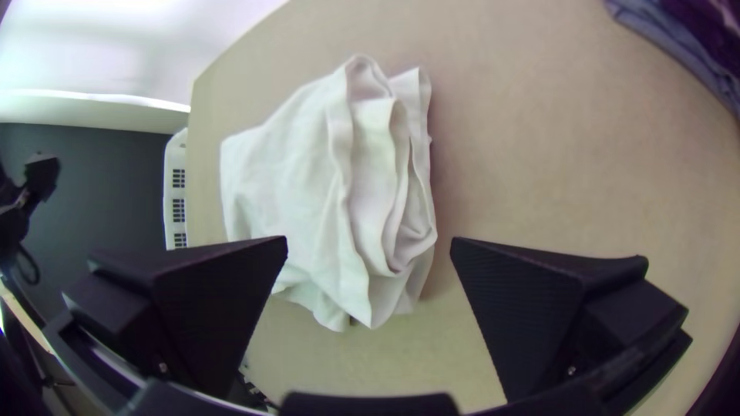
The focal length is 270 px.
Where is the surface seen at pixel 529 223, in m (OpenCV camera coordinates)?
(0.115, 0.034, 0.165)

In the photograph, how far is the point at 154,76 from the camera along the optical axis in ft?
1.94

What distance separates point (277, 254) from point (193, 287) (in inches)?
1.82

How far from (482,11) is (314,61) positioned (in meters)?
0.20

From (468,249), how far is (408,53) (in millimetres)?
193

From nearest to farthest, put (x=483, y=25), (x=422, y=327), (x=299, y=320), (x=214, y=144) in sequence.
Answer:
1. (x=483, y=25)
2. (x=422, y=327)
3. (x=299, y=320)
4. (x=214, y=144)

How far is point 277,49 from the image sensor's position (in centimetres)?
35.1

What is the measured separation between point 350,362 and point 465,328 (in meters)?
0.16

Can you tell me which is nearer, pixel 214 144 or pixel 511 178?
pixel 511 178

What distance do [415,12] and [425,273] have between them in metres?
0.24

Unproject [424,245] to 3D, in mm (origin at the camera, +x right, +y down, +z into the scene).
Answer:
(33, 43, 158)

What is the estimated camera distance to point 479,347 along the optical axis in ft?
0.58

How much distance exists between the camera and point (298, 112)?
0.653 ft

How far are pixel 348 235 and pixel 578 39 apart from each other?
224 mm

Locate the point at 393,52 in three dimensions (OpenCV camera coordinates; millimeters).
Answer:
(22, -119, 234)

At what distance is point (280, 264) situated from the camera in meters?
0.10

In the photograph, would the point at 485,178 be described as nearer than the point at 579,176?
No

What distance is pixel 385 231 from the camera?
153mm

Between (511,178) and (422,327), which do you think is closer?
(511,178)

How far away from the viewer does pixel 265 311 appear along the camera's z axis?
0.36 meters

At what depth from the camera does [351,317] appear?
10.13 inches

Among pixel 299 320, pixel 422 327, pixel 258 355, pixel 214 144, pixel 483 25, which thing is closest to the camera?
pixel 483 25

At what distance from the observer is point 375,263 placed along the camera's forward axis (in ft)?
0.49
